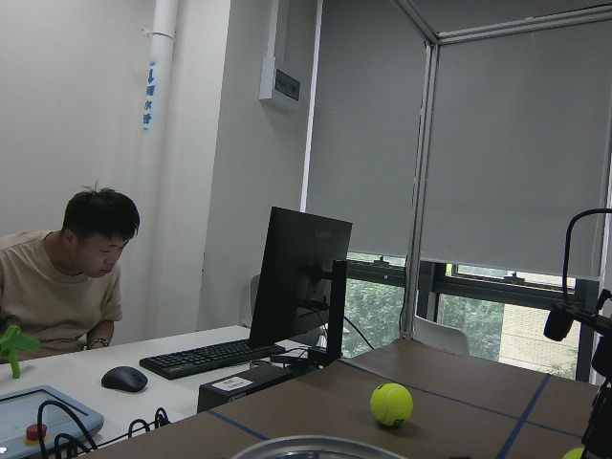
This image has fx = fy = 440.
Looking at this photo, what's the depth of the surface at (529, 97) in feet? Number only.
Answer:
7.5
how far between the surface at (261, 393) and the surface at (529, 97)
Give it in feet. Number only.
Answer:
7.1
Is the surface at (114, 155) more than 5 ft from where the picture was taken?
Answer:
yes
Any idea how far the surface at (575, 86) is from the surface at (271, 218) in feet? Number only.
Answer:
6.5
